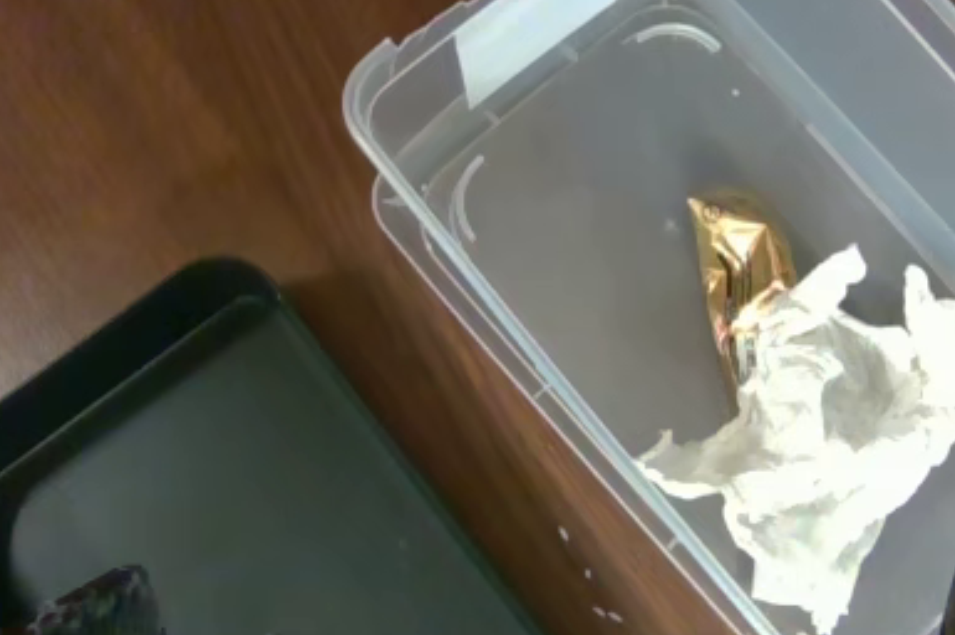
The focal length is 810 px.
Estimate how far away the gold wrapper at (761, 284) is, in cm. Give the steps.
Actual size ≈ 3.8 cm
Edges: (705, 294), (795, 278)
Size in the image = √((795 - 705)² + (294 - 278)²) = 91 px
Depth = focal length × actual size / size in the image = 810 × 3.8 / 91 = 33.8 cm
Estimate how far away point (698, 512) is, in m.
0.336
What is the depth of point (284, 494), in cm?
33.6
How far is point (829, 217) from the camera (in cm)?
36.5
